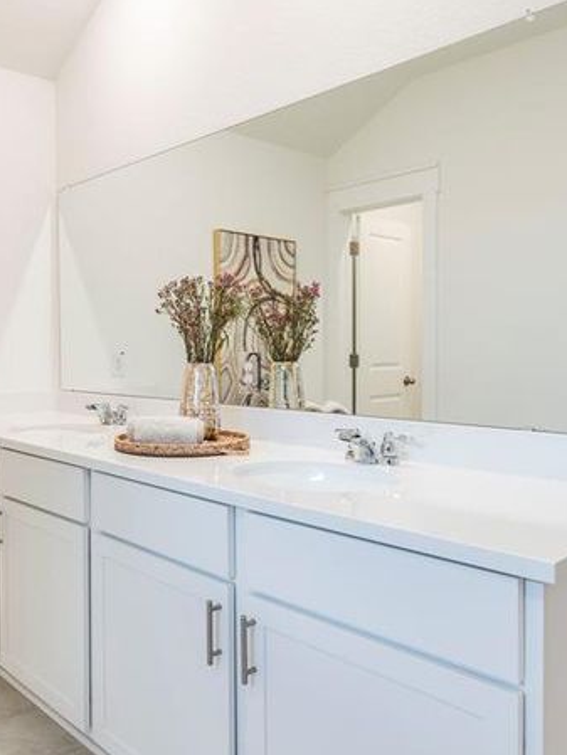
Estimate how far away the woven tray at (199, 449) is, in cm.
193.2
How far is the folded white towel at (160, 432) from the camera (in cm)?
192.8
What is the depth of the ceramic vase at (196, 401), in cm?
221.1
